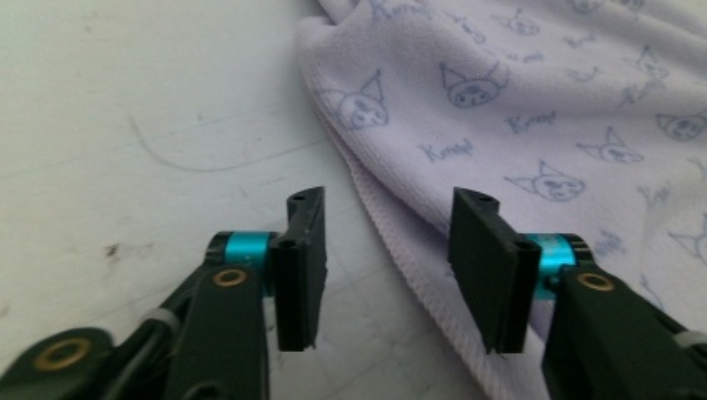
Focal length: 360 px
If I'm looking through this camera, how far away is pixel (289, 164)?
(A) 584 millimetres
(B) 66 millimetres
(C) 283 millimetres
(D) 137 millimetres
D

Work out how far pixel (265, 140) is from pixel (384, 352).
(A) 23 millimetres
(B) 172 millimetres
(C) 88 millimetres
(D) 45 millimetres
C

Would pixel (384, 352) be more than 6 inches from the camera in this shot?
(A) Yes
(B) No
B

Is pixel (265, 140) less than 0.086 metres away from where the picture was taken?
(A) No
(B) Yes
A

